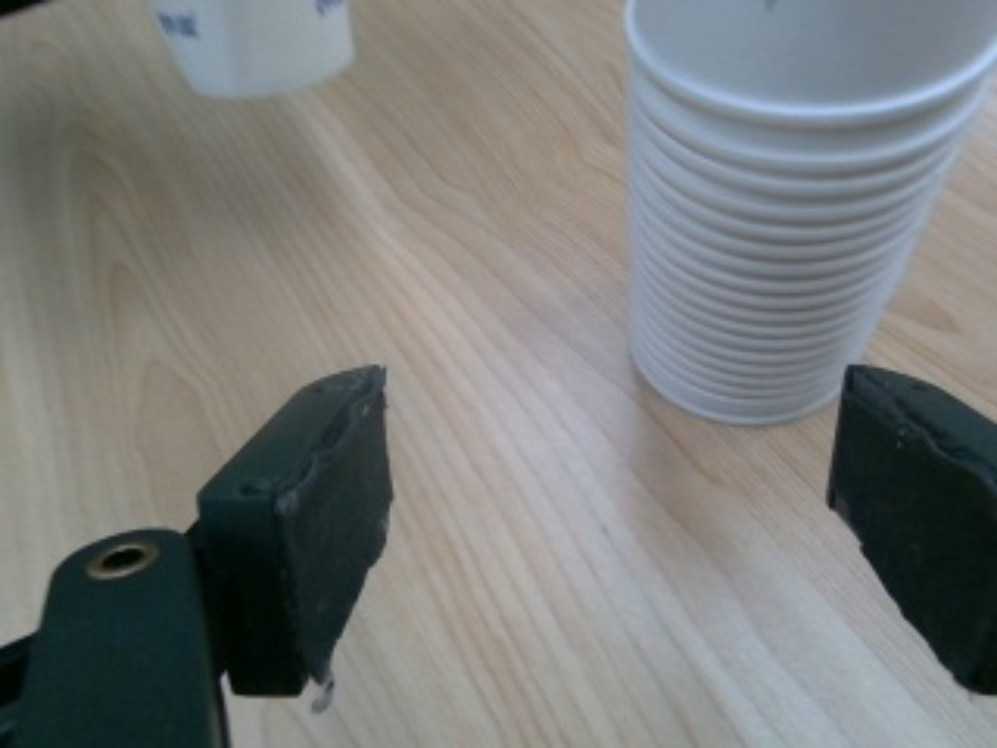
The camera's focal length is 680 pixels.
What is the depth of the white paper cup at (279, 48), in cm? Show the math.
Physical size ≈ 5.1 cm
Opposite edges: (172, 48), (353, 48)
Apparent size = 353 - 172 = 181 px
Distance = focal length * physical size / apparent size = 680 * 5.1 / 181 = 19.2 cm
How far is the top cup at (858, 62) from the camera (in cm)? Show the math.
Physical size ≈ 6.2 cm
Opposite edges: (643, 62), (995, 62)
Apparent size = 995 - 643 = 352 px
Distance = focal length * physical size / apparent size = 680 * 6.2 / 352 = 12.0 cm
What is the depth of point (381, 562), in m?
0.186
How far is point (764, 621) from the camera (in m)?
0.168
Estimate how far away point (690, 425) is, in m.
0.201
